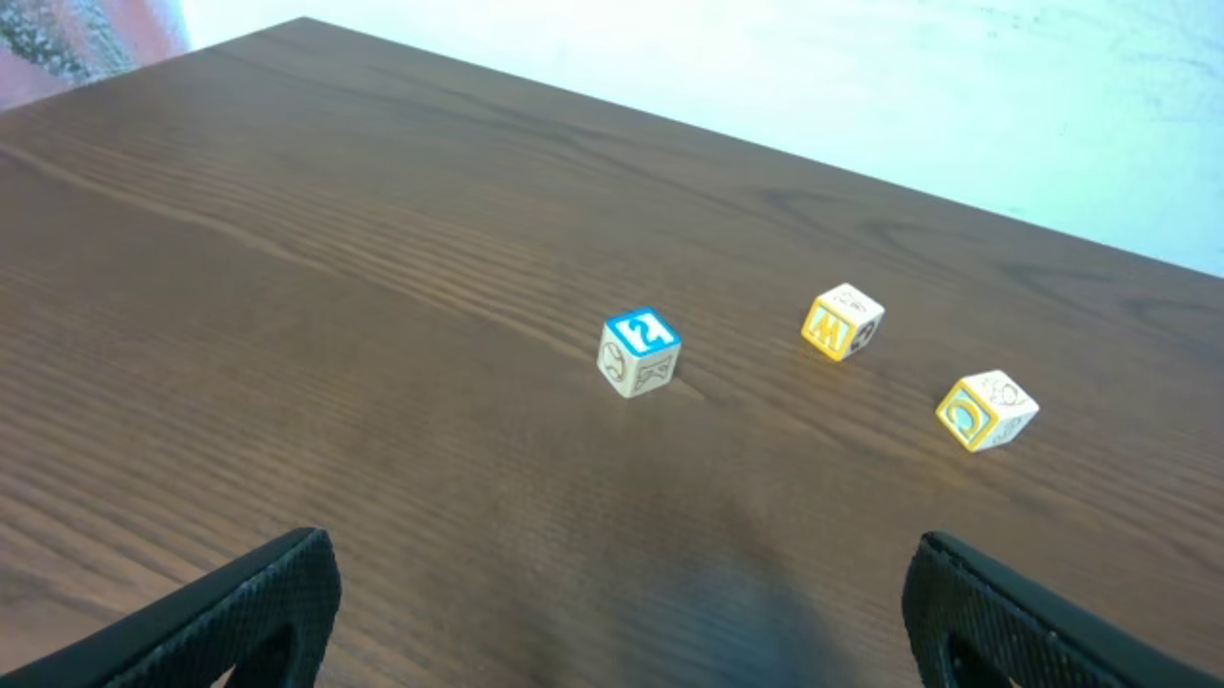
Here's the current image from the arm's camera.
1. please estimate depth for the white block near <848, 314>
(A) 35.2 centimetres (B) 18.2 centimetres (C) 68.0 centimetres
A
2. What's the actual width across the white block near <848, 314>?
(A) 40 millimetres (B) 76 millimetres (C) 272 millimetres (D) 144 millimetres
A
